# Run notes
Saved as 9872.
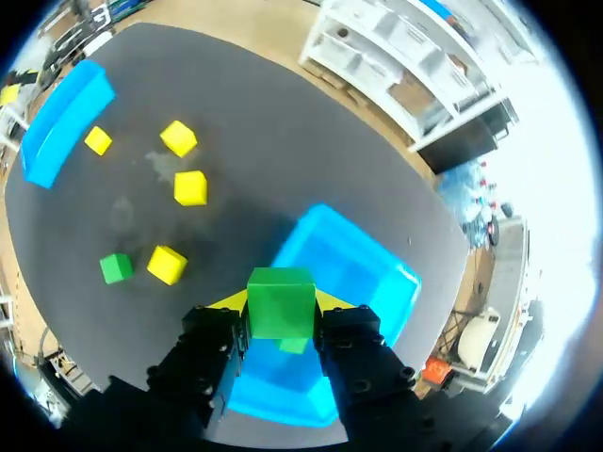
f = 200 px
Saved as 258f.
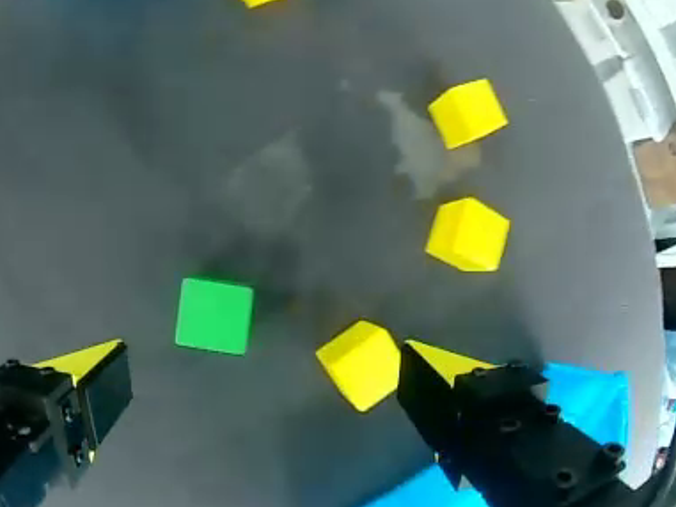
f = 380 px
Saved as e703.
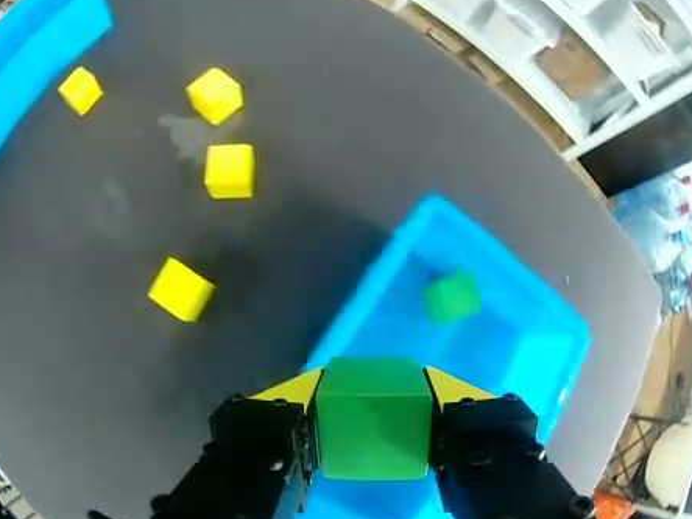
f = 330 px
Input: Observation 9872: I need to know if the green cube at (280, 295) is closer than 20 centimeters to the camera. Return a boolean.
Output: True
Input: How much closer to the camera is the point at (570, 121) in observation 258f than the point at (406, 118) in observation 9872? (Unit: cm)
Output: 88.7 centimeters
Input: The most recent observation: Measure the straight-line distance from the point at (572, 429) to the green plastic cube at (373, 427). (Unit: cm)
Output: Approx. 31.1 centimeters
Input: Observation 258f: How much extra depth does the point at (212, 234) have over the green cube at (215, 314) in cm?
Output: Approx. 3.0 centimeters
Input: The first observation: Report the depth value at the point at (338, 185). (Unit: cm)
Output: Approx. 26.4 centimeters
